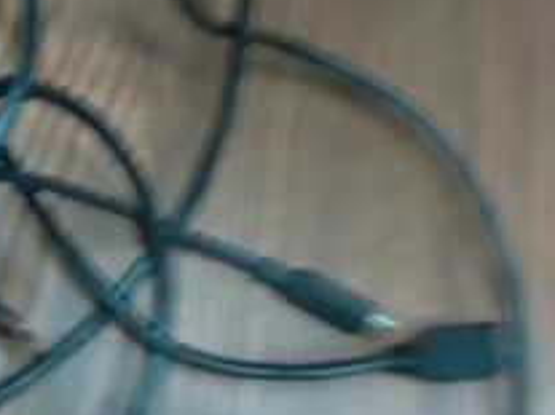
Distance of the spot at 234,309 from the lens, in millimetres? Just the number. 260
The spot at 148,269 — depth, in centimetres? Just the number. 25.5
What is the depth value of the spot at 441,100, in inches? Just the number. 11.8
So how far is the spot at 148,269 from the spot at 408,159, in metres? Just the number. 0.089
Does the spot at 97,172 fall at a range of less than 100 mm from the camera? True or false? false
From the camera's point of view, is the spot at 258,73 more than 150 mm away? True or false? true
